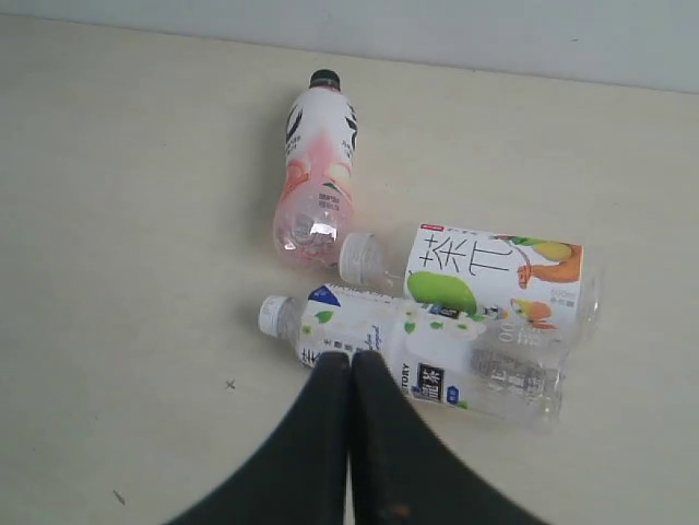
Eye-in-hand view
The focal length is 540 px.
I want to know how far the spot at pixel (223, 148) is from the spot at pixel (128, 86). Give it in cm. Leave out the unit.
Answer:
18.6
Let me check the distance from the spot at pixel (585, 102) to the spot at pixel (173, 108). Give it in cm. Leave out the unit.
Answer:
43.6
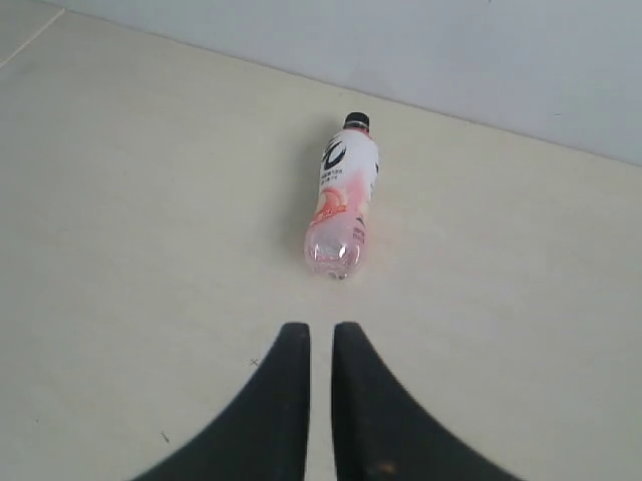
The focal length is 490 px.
I want to know how far the spot at pixel (329, 232) is from the spot at pixel (35, 69). Give it in cm. Leave out the unit.
Answer:
63.1
Let me check the distance from the spot at pixel (300, 252) to the spot at pixel (99, 414). Give it in cm. Leave out the unit.
Answer:
26.0
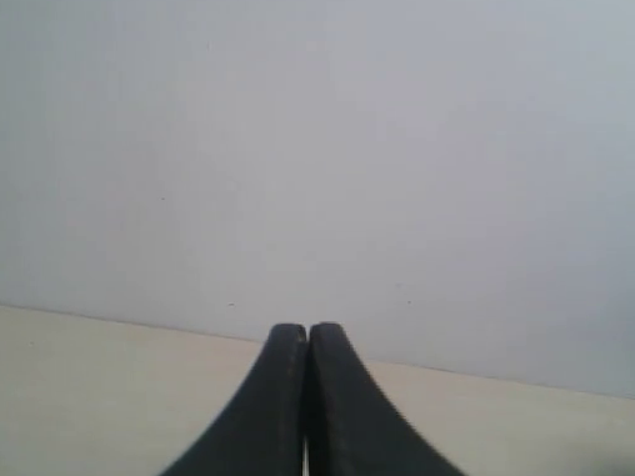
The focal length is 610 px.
I want to know how far the spot at pixel (3, 180) is from the spot at pixel (548, 169). Give it in cm. Leave out the unit.
Answer:
60.4
Let me check the distance from the spot at pixel (473, 252) to the spot at pixel (576, 390). Give it in cm. Leave out the unit.
Answer:
21.3
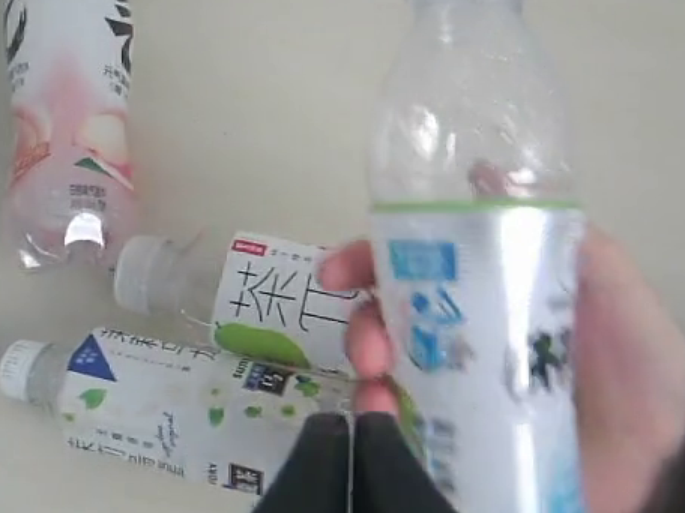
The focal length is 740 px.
I want to know how far the spot at pixel (511, 183) is from the spot at pixel (422, 134). Give it in cm. Leave out the unit.
Answer:
2.7
Let me check the distance from the spot at pixel (642, 347) to the spot at pixel (168, 191). Give it in cm. Leave out the unit.
Answer:
28.6
